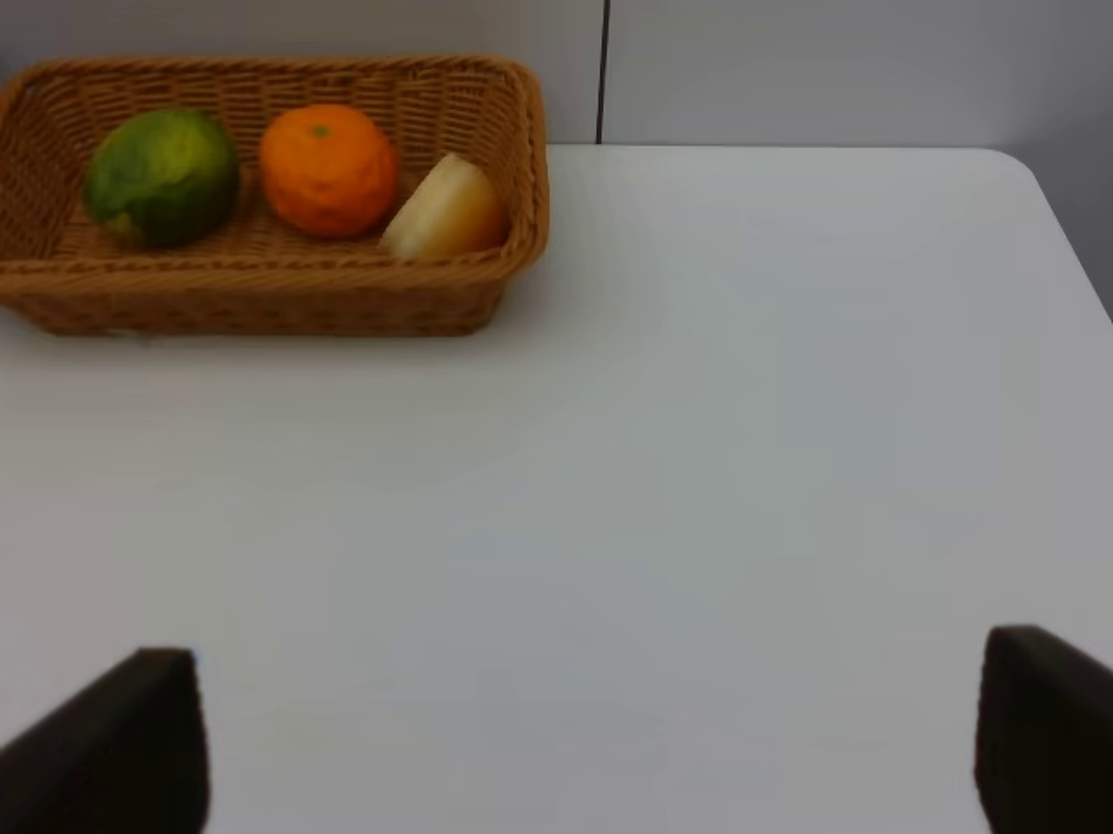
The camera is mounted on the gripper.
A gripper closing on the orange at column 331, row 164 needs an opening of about 70 mm.
